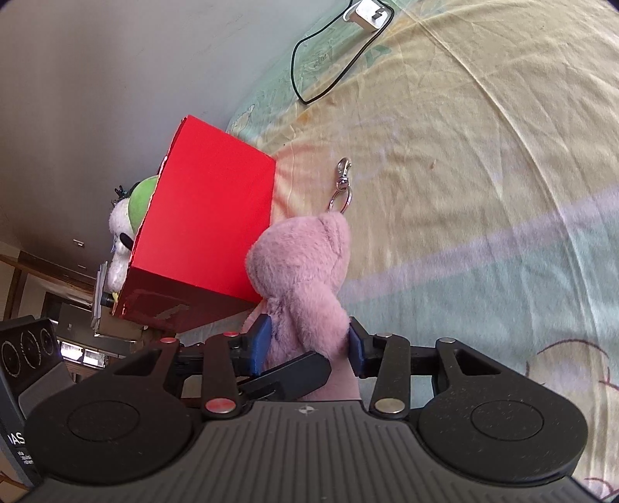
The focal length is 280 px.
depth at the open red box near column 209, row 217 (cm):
26
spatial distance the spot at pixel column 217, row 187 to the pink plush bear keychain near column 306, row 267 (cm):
18
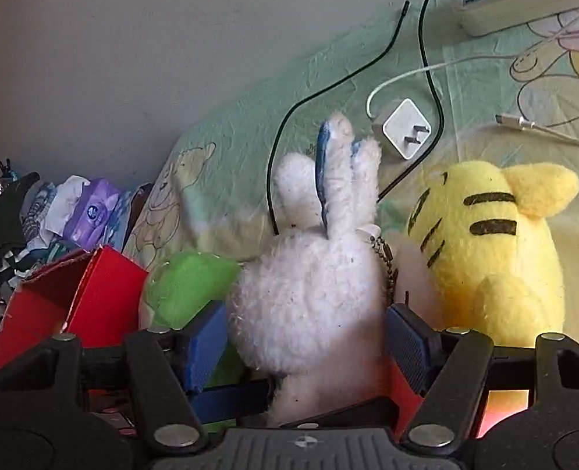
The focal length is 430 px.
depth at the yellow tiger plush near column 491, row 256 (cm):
13
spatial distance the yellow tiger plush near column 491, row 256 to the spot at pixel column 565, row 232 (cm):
12
